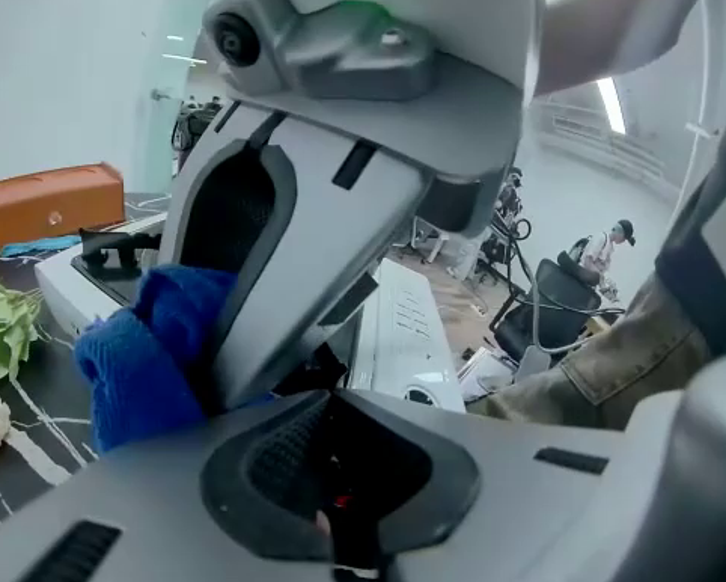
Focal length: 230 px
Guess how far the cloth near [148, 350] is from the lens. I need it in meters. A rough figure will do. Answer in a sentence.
From the viewpoint of this photo, the cloth near [148, 350] is 0.05 meters away.
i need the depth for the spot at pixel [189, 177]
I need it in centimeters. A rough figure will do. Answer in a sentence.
Seen from the camera, the spot at pixel [189, 177] lies at a depth of 8 centimeters.
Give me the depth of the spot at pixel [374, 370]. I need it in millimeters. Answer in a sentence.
The spot at pixel [374, 370] appears at a camera distance of 145 millimeters.
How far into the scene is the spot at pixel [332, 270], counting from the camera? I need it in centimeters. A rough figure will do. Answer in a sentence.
In this image, the depth of the spot at pixel [332, 270] is roughly 6 centimeters.
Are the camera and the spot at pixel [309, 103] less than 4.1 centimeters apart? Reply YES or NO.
NO.
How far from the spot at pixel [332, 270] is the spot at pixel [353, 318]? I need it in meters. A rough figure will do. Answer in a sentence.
The vector from the spot at pixel [353, 318] to the spot at pixel [332, 270] has a length of 0.12 meters.
